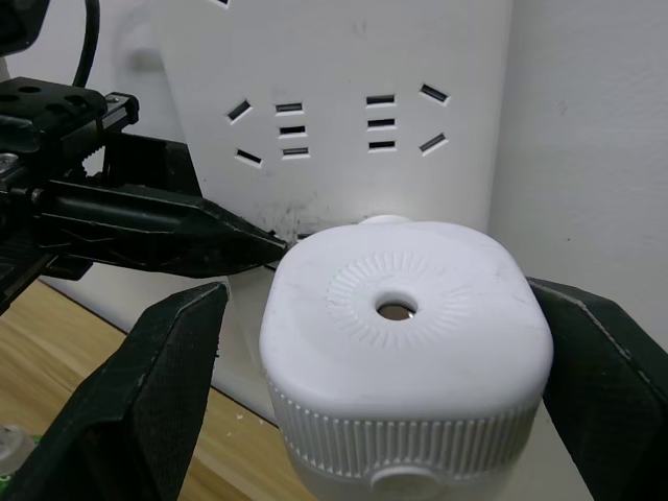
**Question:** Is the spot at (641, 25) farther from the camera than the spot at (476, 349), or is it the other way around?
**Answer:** The spot at (641, 25).

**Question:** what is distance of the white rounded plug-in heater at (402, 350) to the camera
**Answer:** 7.1 cm.

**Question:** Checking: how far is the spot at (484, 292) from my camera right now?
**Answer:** 8.0 cm.

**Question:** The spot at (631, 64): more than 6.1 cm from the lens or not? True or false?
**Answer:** True.

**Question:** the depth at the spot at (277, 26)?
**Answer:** 9.7 cm.

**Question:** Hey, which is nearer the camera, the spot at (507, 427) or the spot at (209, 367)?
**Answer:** The spot at (507, 427).

